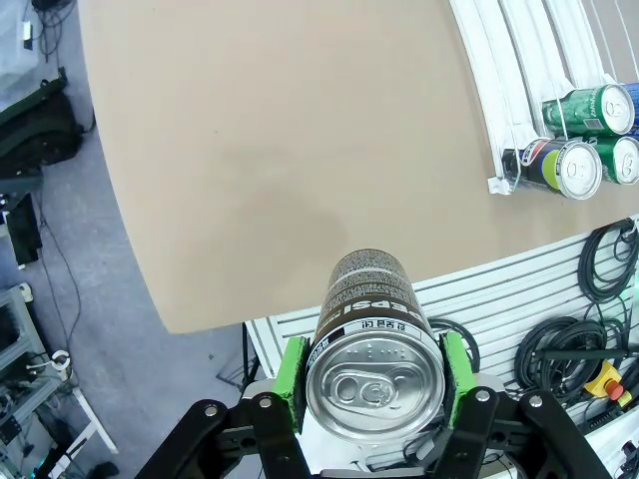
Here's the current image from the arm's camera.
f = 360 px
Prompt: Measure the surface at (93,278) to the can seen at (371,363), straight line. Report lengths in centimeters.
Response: 174.5

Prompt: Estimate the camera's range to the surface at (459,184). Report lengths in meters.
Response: 0.420

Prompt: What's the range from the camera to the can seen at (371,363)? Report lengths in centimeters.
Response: 11.5

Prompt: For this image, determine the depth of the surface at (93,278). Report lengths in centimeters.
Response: 148.0

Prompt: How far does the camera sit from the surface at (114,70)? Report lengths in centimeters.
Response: 40.6

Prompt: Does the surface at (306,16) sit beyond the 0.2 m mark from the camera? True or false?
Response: True

